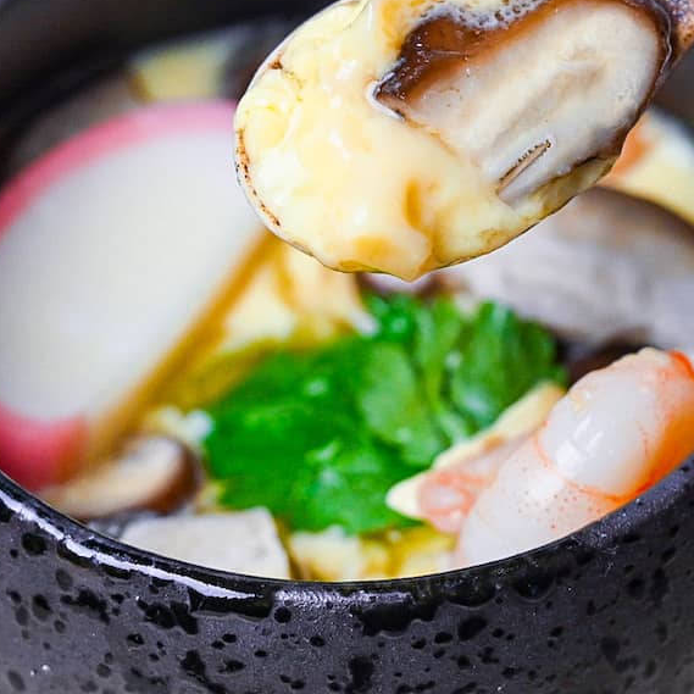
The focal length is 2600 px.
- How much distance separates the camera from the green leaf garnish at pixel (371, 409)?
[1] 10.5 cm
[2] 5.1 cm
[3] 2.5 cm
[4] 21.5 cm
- [4]
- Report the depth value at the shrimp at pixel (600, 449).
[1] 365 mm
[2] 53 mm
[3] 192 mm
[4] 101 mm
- [3]
